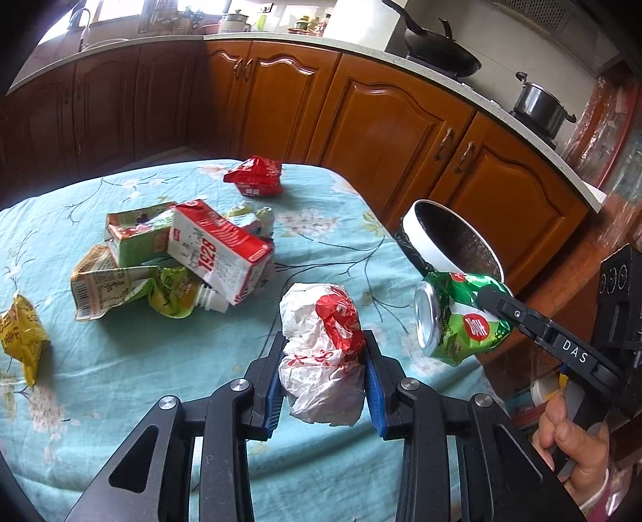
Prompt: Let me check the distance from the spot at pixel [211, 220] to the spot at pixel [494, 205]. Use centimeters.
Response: About 74.0 centimeters.

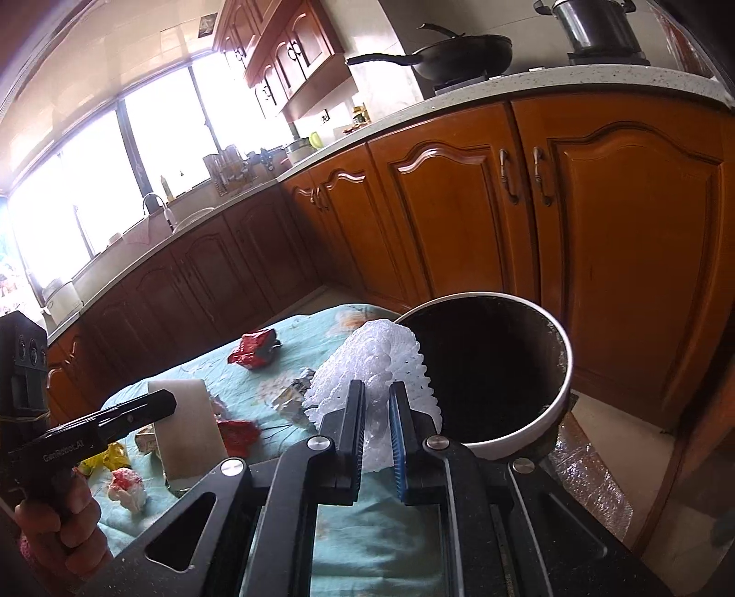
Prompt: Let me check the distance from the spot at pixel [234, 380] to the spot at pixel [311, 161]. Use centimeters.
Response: About 94.4 centimeters.

